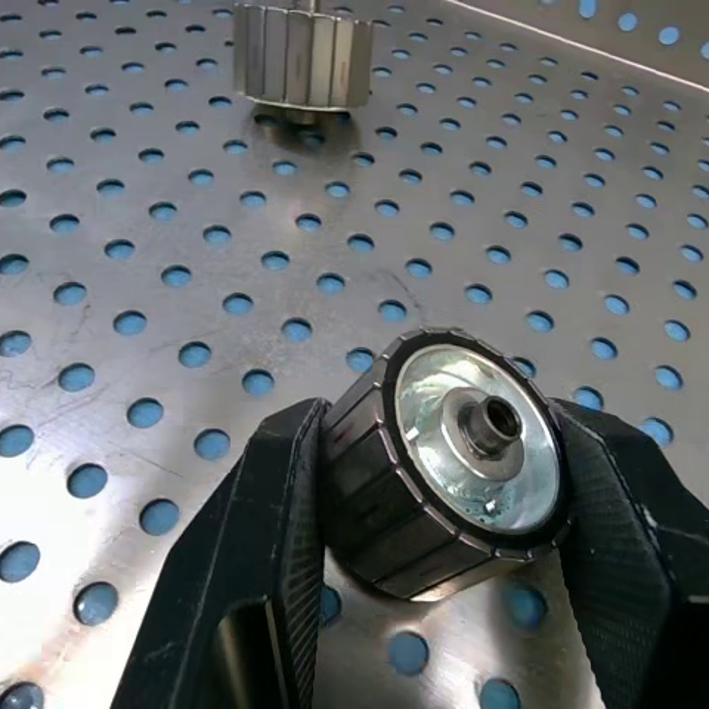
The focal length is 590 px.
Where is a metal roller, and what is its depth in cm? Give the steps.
Pixel: (442, 480)
Edges: (387, 350), (480, 580)
Size in pixels = √((480 - 387)² + (580 - 350)²) = 248 px
Physical size ≈ 3.7 cm
Depth = focal length × physical size / size in pixels = 590 × 3.7 / 248 = 8.8 cm
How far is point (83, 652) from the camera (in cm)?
9.0
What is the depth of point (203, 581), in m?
0.06
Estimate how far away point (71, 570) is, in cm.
9.7
